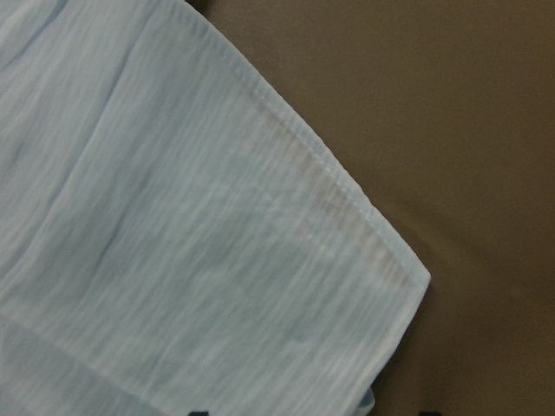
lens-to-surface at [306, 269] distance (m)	0.16
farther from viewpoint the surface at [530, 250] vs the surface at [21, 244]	surface at [21, 244]
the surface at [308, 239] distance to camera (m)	0.16
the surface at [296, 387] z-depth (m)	0.15
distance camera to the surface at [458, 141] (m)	0.16
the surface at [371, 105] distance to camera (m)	0.16
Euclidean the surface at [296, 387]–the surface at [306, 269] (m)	0.05
